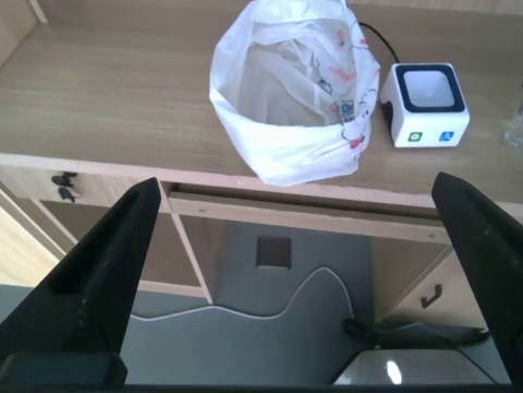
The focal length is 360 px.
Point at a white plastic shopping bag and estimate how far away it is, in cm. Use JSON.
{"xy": [296, 67], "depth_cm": 58.8}
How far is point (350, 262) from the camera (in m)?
1.15
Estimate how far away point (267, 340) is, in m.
1.03
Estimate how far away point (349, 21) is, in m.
0.52
